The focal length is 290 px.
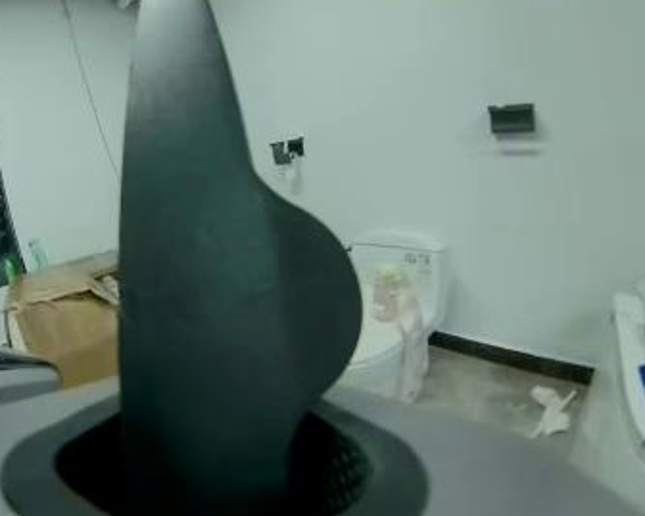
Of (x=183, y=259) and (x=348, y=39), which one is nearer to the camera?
(x=183, y=259)

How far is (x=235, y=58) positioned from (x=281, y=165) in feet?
2.70

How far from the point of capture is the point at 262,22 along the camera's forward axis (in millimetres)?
1408

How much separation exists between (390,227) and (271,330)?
4.887 feet

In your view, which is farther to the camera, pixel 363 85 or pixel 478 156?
pixel 363 85

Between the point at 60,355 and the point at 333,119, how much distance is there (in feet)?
5.34

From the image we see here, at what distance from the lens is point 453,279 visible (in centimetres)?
141.1

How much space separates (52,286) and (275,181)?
4.562 feet

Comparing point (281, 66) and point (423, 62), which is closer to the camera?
point (423, 62)

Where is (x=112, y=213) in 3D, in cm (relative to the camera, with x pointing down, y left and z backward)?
(-30.3, 149.2, -169.3)

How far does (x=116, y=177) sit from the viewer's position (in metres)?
1.68

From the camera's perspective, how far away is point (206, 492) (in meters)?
0.06

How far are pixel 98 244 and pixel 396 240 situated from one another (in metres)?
1.91

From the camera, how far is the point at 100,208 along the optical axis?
161.6cm

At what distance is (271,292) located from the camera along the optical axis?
0.207 ft

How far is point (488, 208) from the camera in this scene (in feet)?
4.04

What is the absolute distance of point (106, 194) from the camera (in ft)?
5.37

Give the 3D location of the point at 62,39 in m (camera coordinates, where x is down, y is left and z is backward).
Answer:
(-1.572, 1.704, -1.128)

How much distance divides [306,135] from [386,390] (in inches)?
51.28

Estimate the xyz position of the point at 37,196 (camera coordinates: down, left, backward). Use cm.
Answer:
(-37.2, 179.8, -123.3)

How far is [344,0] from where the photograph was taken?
115.9 cm
